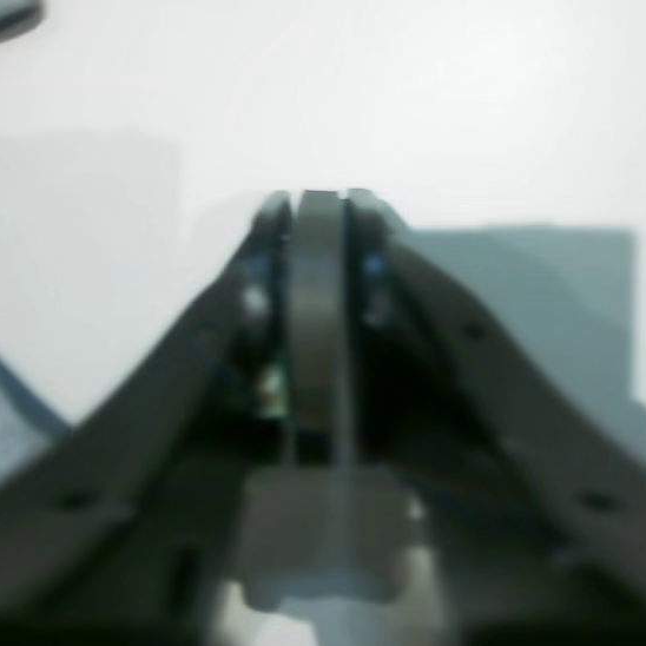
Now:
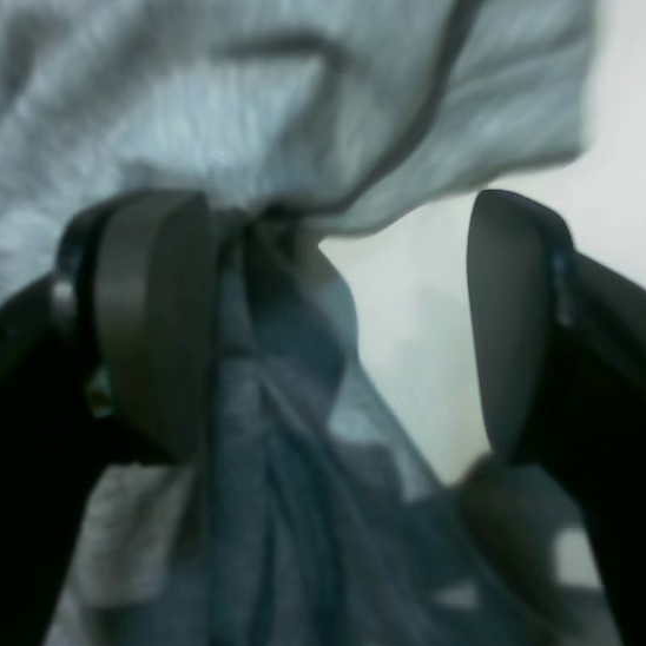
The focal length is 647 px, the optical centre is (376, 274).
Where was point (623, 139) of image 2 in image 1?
out of view
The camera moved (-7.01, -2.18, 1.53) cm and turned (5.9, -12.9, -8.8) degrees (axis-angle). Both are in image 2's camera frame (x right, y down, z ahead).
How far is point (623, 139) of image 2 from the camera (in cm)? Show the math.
Same point in image 1: out of view, so can't triangulate
Estimated depth: about 12.0 cm
